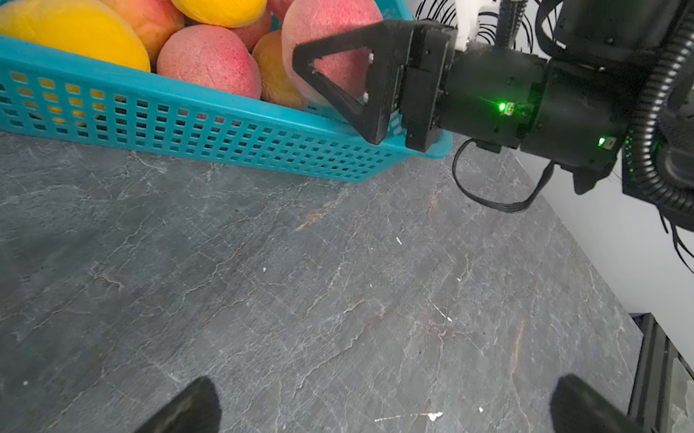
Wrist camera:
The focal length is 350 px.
The photo places the surface at [141, 270] at a depth of 25.3 centimeters.
Of the surface at [335, 21] and the surface at [530, 241], the camera is farther from the surface at [530, 241].
As the crow flies, the surface at [241, 209] to the surface at [530, 241] is 40.0 centimeters.
The surface at [241, 209] sits 30.5 centimeters from the camera.
Relative to the camera, the surface at [518, 219] sits at a depth of 49.9 centimeters.
In camera coordinates, the surface at [633, 334] has a depth of 50.7 centimeters.
The photo places the surface at [630, 274] at a depth of 55.7 centimeters.
From the surface at [141, 270] to the surface at [633, 334] it is 64.4 centimeters.
